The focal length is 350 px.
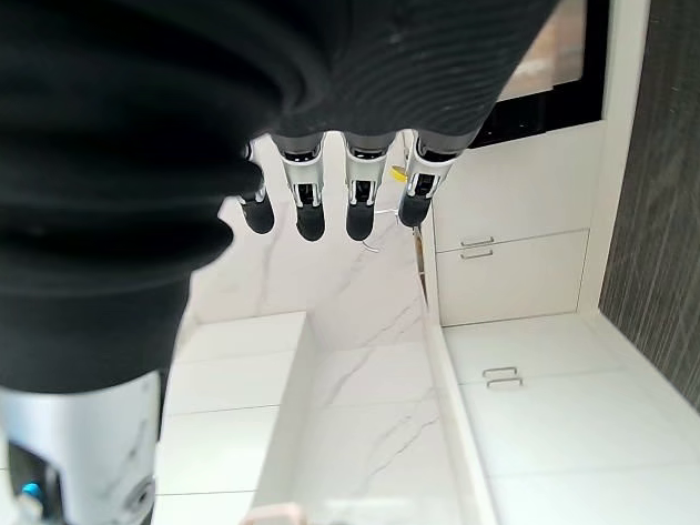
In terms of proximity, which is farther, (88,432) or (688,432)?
(688,432)

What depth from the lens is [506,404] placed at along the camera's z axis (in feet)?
4.001

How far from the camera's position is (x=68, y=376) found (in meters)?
0.057

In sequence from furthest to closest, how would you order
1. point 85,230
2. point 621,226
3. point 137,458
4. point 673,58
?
point 621,226 → point 673,58 → point 137,458 → point 85,230

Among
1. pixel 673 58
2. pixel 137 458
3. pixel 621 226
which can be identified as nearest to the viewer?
pixel 137 458

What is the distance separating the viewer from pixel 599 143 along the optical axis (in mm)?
1379

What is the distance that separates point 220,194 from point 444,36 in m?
0.049

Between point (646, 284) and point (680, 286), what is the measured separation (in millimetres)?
145

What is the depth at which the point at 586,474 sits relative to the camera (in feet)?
3.272

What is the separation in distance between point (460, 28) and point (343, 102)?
2.7cm

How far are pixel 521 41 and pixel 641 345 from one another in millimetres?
1611

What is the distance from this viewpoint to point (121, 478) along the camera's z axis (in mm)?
68

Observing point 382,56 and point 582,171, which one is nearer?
point 382,56

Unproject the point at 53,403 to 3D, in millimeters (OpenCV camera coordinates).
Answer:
(-52, 25, 58)

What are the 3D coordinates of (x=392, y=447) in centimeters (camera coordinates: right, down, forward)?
(18.3, 81.3, 150.9)

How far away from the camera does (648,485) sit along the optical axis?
946mm

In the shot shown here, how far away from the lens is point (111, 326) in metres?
0.058

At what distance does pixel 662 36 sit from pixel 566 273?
3.021ft

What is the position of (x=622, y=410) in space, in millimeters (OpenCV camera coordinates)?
(877, 477, 1147)

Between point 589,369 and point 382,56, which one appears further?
point 589,369

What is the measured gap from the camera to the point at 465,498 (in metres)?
1.042

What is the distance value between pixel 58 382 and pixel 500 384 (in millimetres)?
1440

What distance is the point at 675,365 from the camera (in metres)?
1.137
